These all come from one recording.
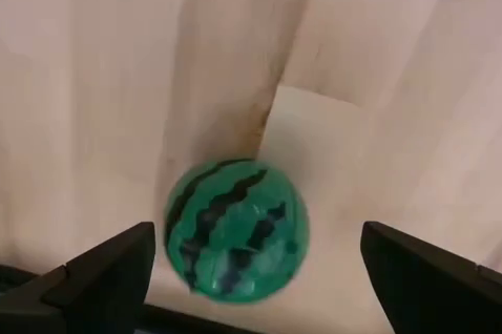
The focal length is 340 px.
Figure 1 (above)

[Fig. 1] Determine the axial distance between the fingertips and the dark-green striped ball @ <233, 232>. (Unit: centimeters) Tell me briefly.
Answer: 0.7 centimeters.
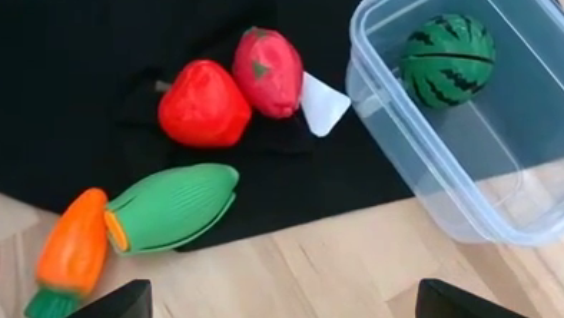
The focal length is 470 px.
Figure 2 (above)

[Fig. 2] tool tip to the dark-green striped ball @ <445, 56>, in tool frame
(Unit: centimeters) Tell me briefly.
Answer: Estimate: 11.6 centimeters right, 4.9 centimeters up and 21.8 centimeters forward.
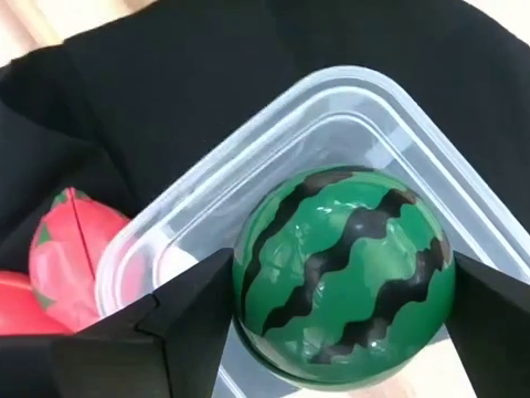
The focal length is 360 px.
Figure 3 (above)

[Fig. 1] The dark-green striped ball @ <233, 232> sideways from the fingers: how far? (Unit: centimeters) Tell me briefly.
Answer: 1.0 centimeters left, approximately.
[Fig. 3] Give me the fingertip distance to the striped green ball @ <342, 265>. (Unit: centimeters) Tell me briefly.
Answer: Roughly 3.1 centimeters.
